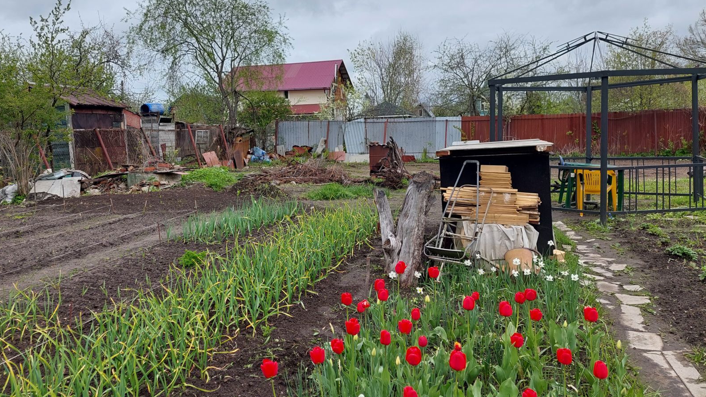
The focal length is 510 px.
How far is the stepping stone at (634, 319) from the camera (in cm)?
385.0
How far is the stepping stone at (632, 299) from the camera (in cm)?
425.8
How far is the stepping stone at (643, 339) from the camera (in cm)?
345.7
